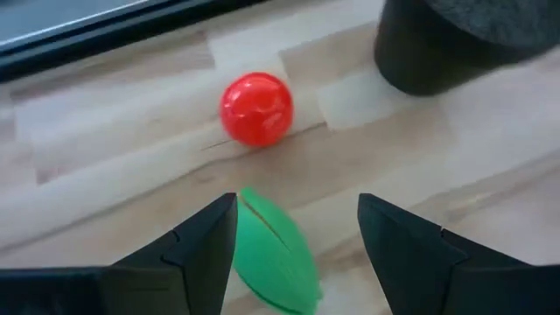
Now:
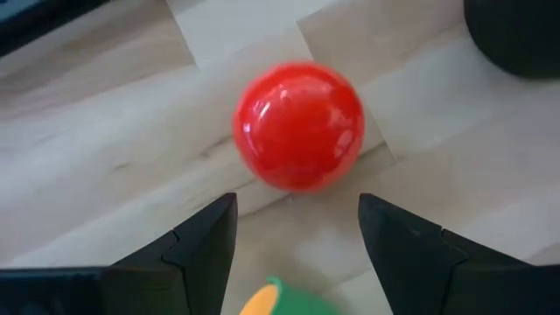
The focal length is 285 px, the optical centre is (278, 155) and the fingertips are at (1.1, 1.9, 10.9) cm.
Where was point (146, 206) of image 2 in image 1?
[169, 147]
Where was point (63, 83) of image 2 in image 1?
[133, 70]
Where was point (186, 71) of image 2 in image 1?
[208, 70]
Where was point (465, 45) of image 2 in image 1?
[374, 72]
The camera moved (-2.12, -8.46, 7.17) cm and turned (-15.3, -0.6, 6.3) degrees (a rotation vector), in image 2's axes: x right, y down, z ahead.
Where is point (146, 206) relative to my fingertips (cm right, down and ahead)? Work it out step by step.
Match in image 1: (169, 147)
Lens distortion: small
Without the rotation = (169, 147) rotated by (15.3, 0.6, -6.3) degrees = (164, 81)
Disparity in y = 81 - 206 = -125 px
Pixels from centre = 81 - 155 = -74 px
Depth = (focal length * move down - pixels from centre * move ahead) / disparity = (285 * (-8.46) - (-74) * 7.17) / (-125) = (-2411.1 - (-530.58)) / (-125) = -1880.52 / (-125) = 15.0 cm
Right of the camera = (x - centre x) * depth / focal length = (146 - 278) * 15.0 / 285 = -6.9 cm
Down from the camera = (y - centre y) * depth / focal length = (206 - 155) * 15.0 / 285 = 2.7 cm
From the fingertips = (right, down, depth) - fingertips = (-6.9, 2.7, 15.0) - (1.1, 1.9, 10.9) = (-8.0, 0.8, 4.1) cm
Between the fingers? no
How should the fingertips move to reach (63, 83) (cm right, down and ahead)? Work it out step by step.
Match in image 1: (133, 70)
Lens distortion: small
Without the rotation = (133, 70) rotated by (15.3, 0.6, -6.3) degrees = (106, -2)
Disparity in y = -2 - 83 = -85 px
Pixels from centre = -2 - 155 = -157 px
Depth = (focal length * move down - pixels from centre * move ahead) / disparity = (285 * (-8.46) - (-157) * 7.17) / (-85) = (-2411.1 - (-1125.69)) / (-85) = -1285.41 / (-85) = 15.1 cm
Right of the camera ≈ -11.6 cm
Down from the camera ≈ -3.9 cm
From the fingertips = (right, down, depth) - fingertips = (-11.6, -3.9, 15.1) - (1.1, 1.9, 10.9) = (-12.7, -5.8, 4.2) cm
Between the fingers? no
